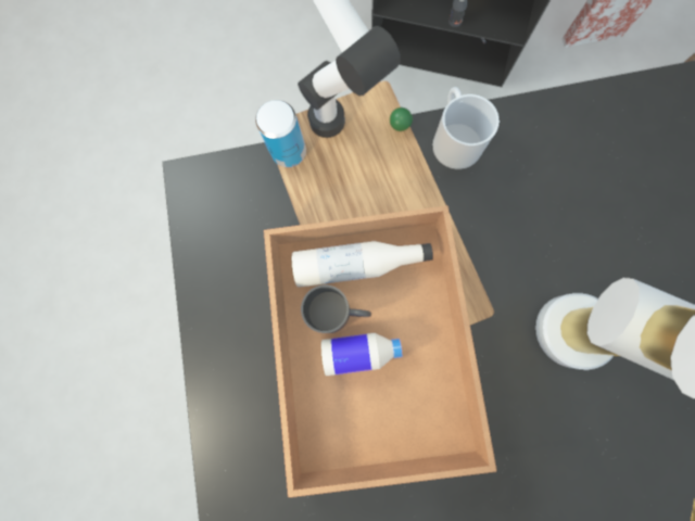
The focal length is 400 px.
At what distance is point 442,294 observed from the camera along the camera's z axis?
68.9 centimetres

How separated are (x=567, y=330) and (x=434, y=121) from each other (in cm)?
43.3

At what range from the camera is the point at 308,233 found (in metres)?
0.673

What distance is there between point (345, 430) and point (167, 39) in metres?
1.916

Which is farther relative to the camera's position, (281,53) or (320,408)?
(281,53)

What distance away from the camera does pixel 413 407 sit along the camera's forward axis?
65.7 cm

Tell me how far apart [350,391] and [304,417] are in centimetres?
8.6

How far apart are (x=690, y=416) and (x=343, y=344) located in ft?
1.868

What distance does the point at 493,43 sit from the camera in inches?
68.61

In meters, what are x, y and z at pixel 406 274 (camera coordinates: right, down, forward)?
(0.104, 0.024, 0.698)

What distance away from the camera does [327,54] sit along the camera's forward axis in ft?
5.809

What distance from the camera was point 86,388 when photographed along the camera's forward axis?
1.541 meters

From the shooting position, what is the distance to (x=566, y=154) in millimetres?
731

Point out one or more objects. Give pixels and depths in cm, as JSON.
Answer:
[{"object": "mug", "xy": [328, 309], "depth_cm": 68.8}, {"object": "can", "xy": [281, 132], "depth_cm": 62.8}, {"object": "bottle", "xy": [358, 353], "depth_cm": 62.0}, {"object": "ball", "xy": [401, 119], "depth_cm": 71.3}]

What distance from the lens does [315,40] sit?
1.786m

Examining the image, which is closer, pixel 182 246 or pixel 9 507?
pixel 182 246

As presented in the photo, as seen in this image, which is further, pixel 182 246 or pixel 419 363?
pixel 182 246

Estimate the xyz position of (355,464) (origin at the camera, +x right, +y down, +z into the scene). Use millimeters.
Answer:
(13, 329, 644)
